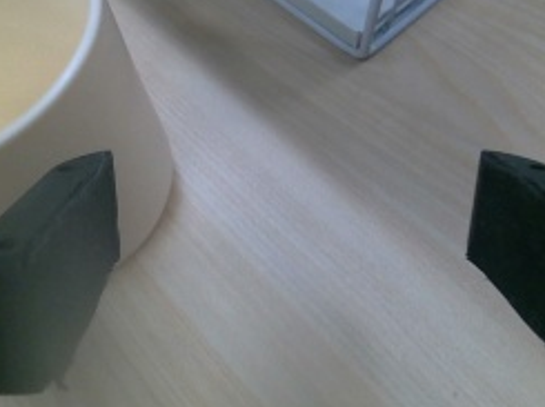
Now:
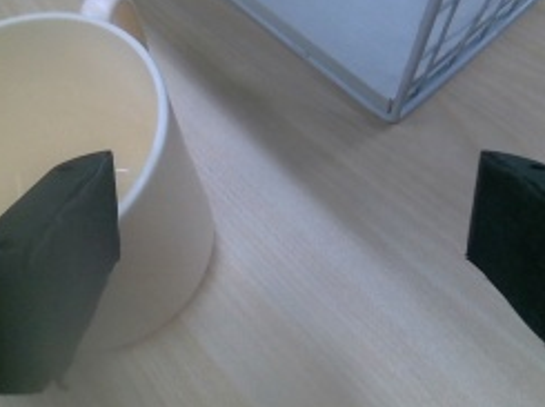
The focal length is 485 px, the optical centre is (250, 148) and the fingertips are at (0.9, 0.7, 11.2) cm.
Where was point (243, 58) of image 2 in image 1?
[207, 0]
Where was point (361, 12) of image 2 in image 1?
out of view
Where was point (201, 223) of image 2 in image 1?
[158, 164]
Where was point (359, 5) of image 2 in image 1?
out of view
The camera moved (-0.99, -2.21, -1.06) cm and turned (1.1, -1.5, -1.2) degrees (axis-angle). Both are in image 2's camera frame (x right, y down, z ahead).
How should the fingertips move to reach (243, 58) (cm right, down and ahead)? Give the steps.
In image 1: (207, 0)
Lens distortion: small
Without the rotation = (207, 0) rotated by (-1.1, 1.5, 1.2) degrees = (223, 10)
Parallax in y = 10 - 58 = -48 px
Pixels from centre = 10 - 148 = -138 px
Depth = (focal length * move down - pixels from centre * move ahead) / parallax = (485 * (-2.21) - (-138) * (-1.06)) / (-48) = (-1071.85 - 146.28) / (-48) = -1218.13 / (-48) = 25.4 cm
Right of the camera = (x - centre x) * depth / focal length = (243 - 250) * 25.4 / 485 = -0.4 cm
Down from the camera = (y - centre y) * depth / focal length = (58 - 148) * 25.4 / 485 = -4.7 cm
Offset = (right, down, depth) - fingertips = (-0.4, -4.7, 25.4) - (0.9, 0.7, 11.2) = (-1.3, -5.4, 14.2) cm
Between the fingers? no
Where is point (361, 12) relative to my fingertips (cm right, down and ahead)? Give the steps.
In image 1: out of view, so can't triangulate
Estimated depth ≈ 24.0 cm
Right of the camera = (x - centre x) * depth / focal length = (361 - 250) * 24.0 / 485 = 5.5 cm
Down from the camera = (y - centre y) * depth / focal length = (12 - 148) * 24.0 / 485 = -6.7 cm
Offset = (right, down, depth) - fingertips = (5.5, -6.7, 24.0) - (0.9, 0.7, 11.2) = (4.6, -7.4, 12.8) cm
Between the fingers? no
